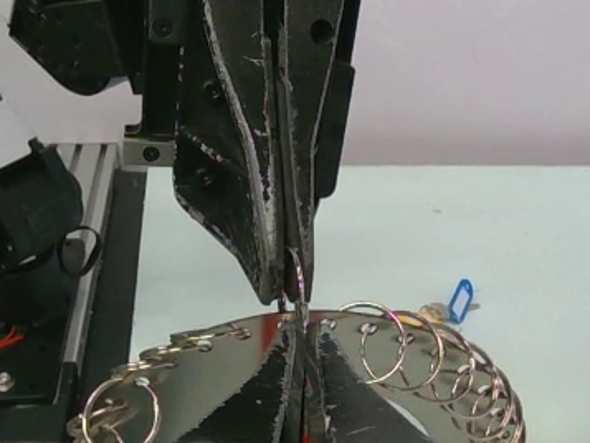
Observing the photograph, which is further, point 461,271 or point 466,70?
point 466,70

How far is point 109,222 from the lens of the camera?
681 mm

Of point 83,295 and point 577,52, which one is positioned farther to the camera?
point 577,52

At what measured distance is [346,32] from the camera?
222 millimetres

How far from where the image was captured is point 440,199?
2.457 ft

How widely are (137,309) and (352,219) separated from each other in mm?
257

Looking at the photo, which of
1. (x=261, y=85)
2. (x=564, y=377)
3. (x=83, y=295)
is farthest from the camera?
(x=83, y=295)

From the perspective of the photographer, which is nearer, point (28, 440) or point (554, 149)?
point (28, 440)

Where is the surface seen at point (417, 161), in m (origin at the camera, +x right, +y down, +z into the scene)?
(0.164, -0.080, 0.871)

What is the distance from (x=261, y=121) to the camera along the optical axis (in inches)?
7.32

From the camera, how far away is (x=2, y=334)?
51.4 centimetres

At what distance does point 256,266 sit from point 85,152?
0.658 m

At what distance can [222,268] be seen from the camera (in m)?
0.624

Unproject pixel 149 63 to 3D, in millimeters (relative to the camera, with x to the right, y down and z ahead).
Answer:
(-50, -54, 226)

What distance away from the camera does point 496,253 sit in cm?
67.0

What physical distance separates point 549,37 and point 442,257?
33.6 cm

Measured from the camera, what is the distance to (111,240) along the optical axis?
0.656 meters

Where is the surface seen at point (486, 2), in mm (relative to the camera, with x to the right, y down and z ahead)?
(225, -255, 764)

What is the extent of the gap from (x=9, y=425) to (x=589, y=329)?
19.49 inches

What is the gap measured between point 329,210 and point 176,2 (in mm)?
514

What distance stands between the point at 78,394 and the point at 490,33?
0.614 m

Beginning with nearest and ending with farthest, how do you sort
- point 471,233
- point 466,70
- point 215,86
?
point 215,86 < point 471,233 < point 466,70

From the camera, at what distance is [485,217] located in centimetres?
72.5
